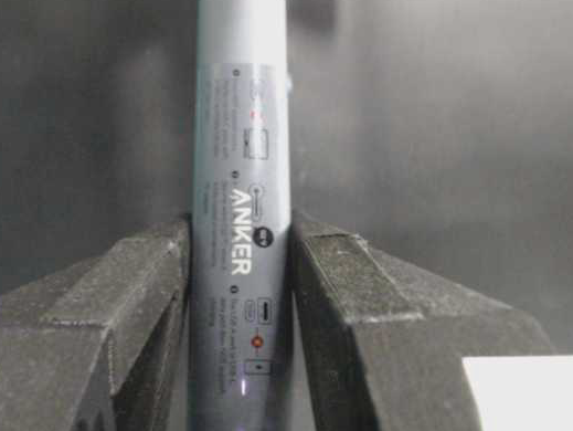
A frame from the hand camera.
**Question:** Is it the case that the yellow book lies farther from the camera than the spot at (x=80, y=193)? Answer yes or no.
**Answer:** No yellow book visible

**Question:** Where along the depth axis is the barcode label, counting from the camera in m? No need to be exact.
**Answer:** No barcode label in this image

